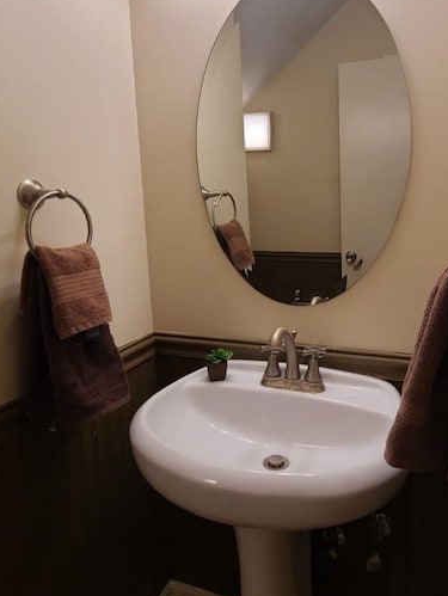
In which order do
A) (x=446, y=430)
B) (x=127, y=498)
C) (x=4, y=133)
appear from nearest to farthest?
(x=446, y=430) → (x=4, y=133) → (x=127, y=498)

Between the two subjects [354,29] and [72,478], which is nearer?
[354,29]

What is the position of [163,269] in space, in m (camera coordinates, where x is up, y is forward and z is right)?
(0.09, 1.41, -0.18)

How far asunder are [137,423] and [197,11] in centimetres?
106

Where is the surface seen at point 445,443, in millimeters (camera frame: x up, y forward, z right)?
(-224, 691, 345)

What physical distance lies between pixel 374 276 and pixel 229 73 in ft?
2.20

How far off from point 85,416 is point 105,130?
0.72 meters

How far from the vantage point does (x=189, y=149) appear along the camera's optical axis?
1283mm

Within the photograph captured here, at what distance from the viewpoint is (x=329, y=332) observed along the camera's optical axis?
122 centimetres

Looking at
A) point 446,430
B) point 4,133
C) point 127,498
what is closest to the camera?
point 446,430

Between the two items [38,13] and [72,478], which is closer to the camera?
[38,13]

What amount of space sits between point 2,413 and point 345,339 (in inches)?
31.6

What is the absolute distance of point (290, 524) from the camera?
0.82 m

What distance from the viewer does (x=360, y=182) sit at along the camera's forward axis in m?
1.11

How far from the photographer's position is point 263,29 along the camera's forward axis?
112 centimetres

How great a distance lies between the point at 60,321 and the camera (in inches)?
38.2

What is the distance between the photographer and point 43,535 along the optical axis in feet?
3.79

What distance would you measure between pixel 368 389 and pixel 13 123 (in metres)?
1.00

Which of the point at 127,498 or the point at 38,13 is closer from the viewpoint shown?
the point at 38,13

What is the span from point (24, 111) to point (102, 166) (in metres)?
0.25

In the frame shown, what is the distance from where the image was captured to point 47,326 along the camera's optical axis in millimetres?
989

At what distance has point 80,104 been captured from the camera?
1135mm

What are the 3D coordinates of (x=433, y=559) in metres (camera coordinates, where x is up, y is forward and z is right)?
(-0.68, 1.20, 0.55)
